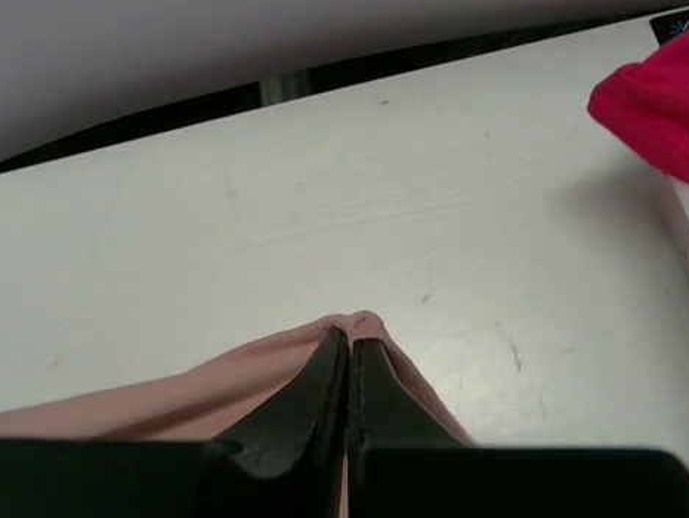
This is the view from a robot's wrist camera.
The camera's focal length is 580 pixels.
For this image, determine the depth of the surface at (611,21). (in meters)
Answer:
The surface at (611,21) has a depth from the camera of 0.454 m.
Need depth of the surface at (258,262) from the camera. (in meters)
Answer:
The depth at the surface at (258,262) is 0.419 m.
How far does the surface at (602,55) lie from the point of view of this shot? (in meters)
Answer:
The surface at (602,55) has a depth from the camera of 0.427 m.
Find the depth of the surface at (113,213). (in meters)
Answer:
In this image, the depth of the surface at (113,213) is roughly 0.456 m.
